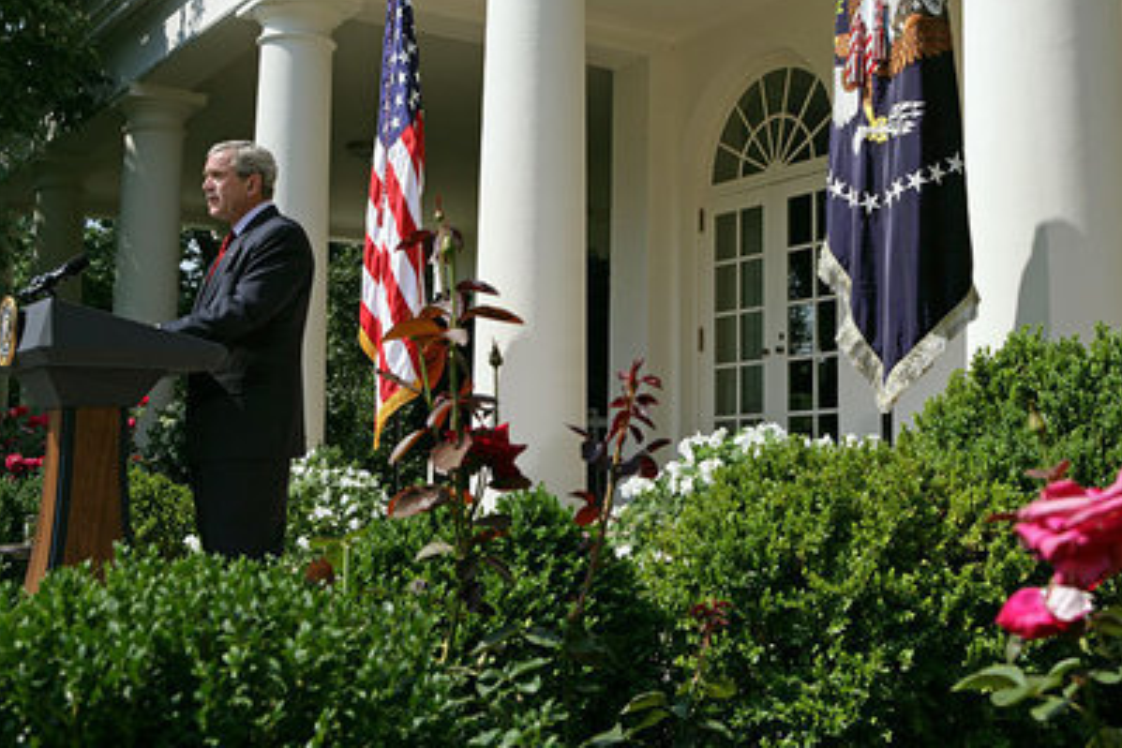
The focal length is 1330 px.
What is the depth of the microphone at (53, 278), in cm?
404.7
